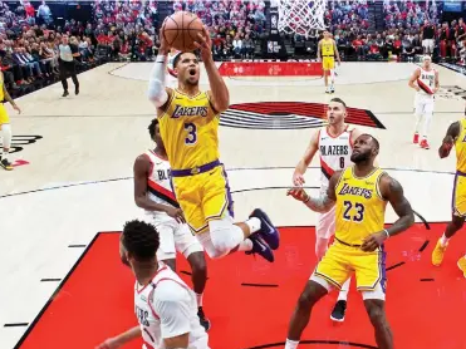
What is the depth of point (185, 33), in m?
3.938
